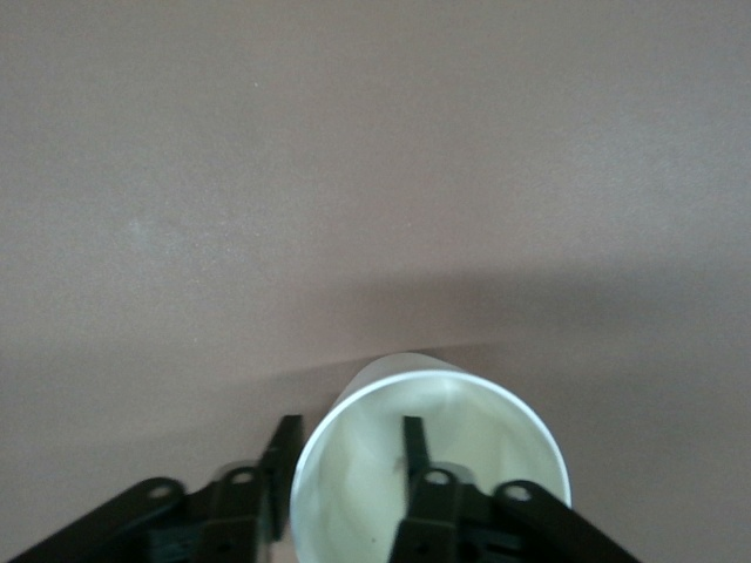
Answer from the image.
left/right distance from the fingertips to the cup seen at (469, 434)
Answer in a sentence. It comes to 0.047 m to the right.
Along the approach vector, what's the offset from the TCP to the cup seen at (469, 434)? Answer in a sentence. It's 0.018 m.
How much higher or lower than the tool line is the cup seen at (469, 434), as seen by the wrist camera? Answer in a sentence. That's 0.001 m up, gripper frame.
